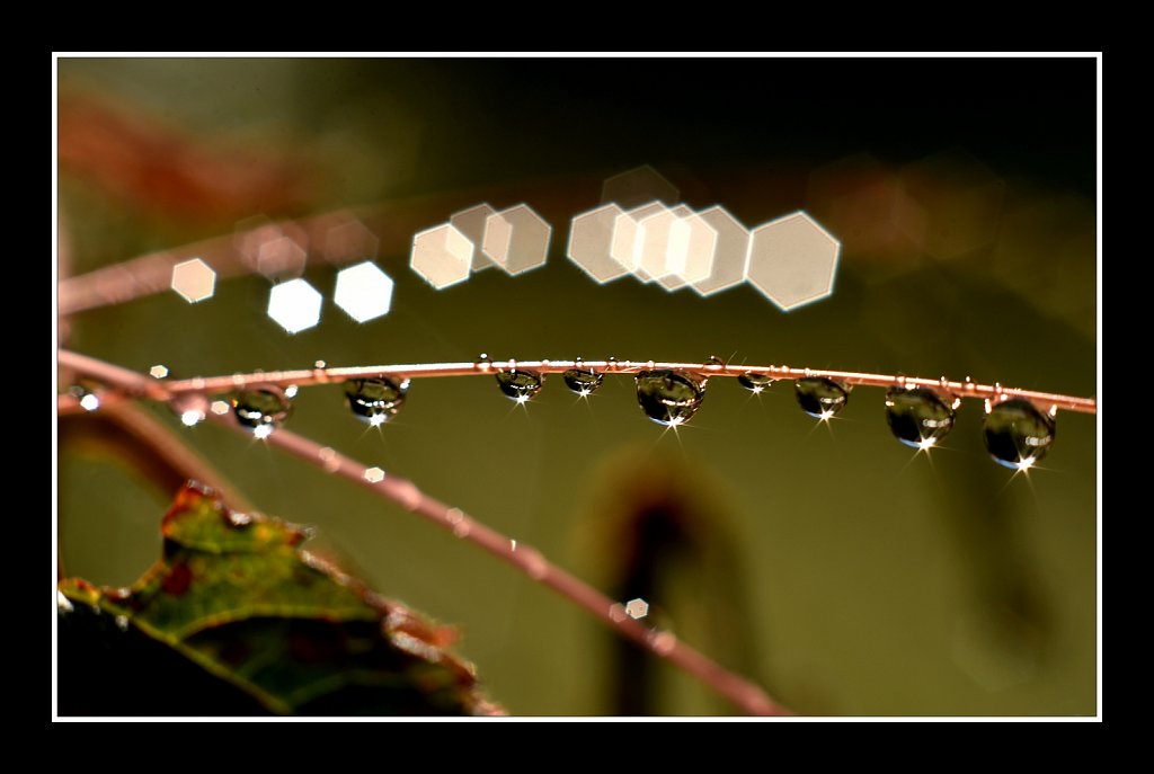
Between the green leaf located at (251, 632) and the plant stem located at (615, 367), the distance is twenty-six millimetres.
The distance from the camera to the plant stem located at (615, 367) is fifty-five millimetres.
